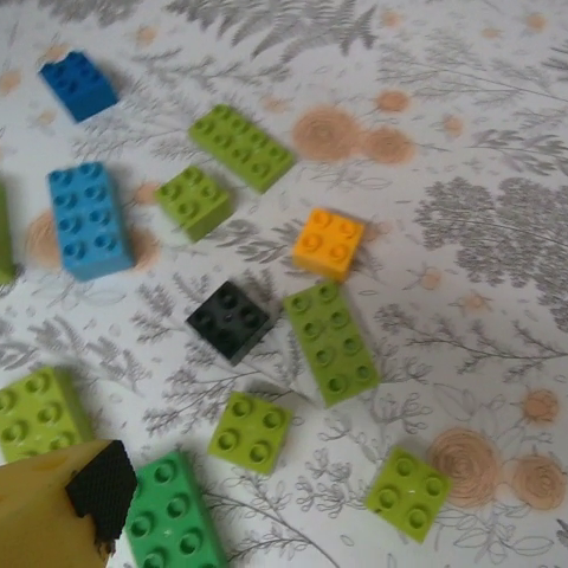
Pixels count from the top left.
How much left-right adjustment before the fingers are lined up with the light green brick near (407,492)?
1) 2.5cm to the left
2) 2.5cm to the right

2

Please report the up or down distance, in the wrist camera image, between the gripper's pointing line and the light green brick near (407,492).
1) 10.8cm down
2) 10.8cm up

1

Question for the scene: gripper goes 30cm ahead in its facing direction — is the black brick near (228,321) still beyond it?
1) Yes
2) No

2

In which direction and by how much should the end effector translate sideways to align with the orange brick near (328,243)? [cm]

1.3cm to the left

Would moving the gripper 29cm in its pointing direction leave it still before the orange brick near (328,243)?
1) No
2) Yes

1

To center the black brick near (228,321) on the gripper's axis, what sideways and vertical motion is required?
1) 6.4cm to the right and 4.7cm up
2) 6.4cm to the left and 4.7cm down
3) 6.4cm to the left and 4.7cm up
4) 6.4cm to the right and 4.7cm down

2

